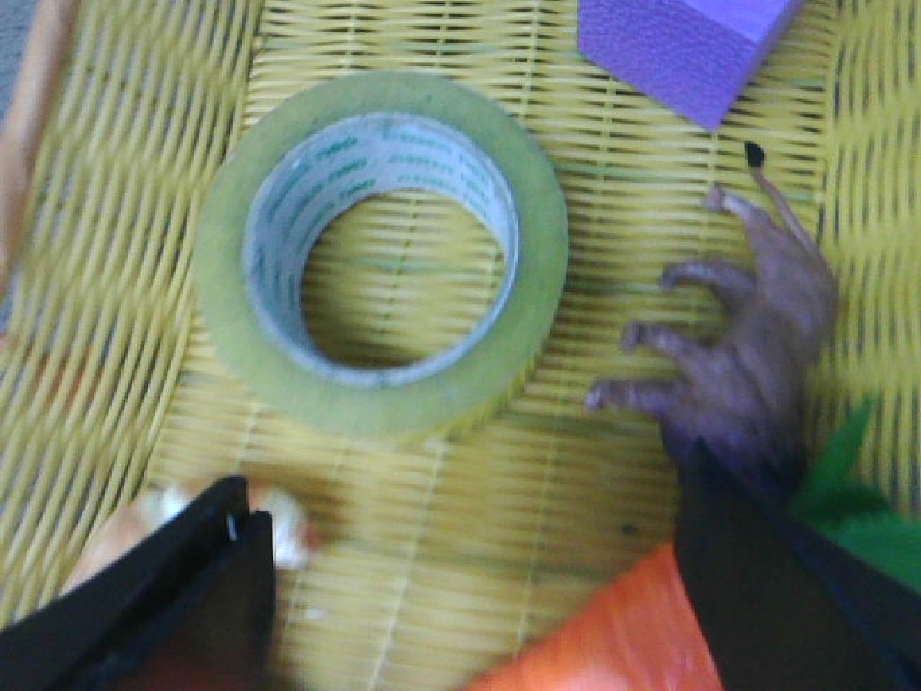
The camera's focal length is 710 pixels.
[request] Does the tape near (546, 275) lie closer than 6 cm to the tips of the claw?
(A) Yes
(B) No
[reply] (B) No
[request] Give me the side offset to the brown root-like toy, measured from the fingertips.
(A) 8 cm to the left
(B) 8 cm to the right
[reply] (B) 8 cm to the right
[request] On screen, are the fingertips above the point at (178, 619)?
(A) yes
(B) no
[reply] (A) yes
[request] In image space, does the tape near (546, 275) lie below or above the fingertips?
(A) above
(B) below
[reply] (A) above
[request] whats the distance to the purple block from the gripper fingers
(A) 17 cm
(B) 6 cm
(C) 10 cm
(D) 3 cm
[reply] (A) 17 cm
